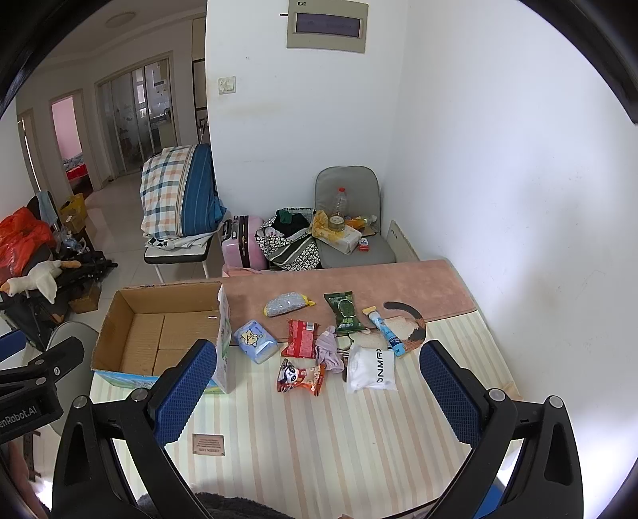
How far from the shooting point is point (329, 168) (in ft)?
4.24

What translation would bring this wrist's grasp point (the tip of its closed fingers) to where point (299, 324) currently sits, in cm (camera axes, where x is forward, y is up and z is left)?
(46.3, -9.5, 4.3)

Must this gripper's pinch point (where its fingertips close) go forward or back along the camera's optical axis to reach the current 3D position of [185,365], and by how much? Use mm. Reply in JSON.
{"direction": "back", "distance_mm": 44}

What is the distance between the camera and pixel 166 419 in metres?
0.06

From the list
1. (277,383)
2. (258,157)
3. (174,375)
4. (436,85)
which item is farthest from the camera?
(258,157)

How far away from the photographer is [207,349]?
101 mm

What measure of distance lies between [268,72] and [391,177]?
86.9 centimetres

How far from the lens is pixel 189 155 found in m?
1.21

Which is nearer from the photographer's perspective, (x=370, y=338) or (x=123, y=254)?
(x=370, y=338)

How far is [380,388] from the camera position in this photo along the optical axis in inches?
19.94

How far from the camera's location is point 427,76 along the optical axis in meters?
0.73

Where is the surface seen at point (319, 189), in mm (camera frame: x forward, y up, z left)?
(1340, 463, -15)

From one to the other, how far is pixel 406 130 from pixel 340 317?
987mm

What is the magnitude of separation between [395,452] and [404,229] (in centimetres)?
103.9

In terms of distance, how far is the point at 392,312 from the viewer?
67.0 centimetres

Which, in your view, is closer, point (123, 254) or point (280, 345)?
point (280, 345)

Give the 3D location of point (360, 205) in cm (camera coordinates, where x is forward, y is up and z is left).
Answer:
(138.2, 38.1, -25.4)

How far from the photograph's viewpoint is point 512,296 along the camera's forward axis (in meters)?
0.54

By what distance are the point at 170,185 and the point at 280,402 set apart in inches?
50.40

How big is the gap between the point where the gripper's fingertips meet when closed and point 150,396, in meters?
0.09

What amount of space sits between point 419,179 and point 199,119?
3645mm

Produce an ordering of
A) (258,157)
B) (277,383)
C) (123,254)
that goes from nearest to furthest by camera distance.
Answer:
(277,383), (258,157), (123,254)

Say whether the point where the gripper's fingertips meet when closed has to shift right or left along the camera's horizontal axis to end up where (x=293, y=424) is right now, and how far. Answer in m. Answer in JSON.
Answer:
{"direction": "left", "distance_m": 0.051}

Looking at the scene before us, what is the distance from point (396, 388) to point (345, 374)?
0.406 ft

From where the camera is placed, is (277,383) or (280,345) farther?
(280,345)

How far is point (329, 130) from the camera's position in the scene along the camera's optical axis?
1.15 m

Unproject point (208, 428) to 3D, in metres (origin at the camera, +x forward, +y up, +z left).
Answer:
(0.414, -0.339, 0.234)
